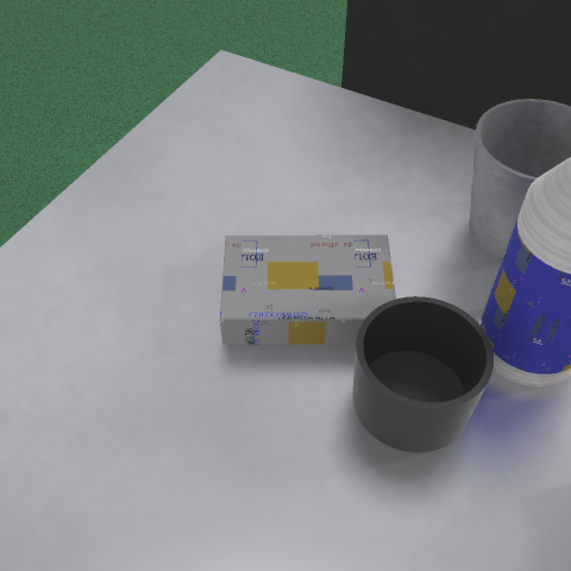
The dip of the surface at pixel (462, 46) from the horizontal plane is 90 deg.
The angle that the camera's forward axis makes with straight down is 39 deg.
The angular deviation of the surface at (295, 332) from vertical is 0 deg.
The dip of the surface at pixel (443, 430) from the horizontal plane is 88 deg.
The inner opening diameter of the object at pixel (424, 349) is 2.8 inches.
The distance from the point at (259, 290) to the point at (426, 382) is 4.9 inches.
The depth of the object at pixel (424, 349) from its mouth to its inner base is 2.0 inches.
